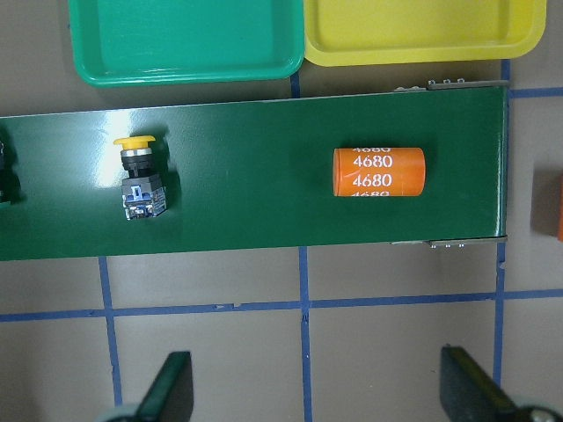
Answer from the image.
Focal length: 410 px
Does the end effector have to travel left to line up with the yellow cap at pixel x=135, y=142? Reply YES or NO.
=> YES
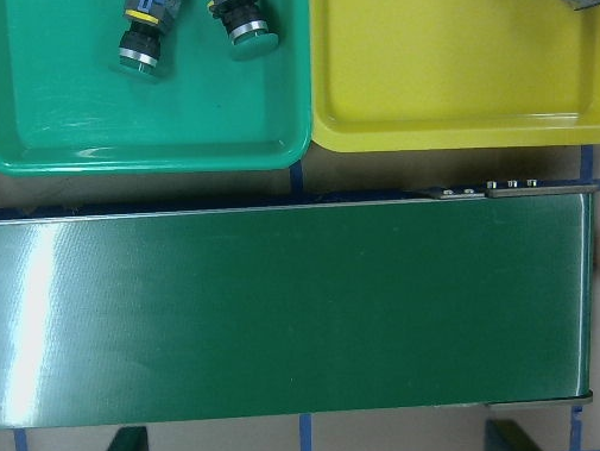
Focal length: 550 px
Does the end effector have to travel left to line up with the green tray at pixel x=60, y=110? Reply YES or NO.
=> YES
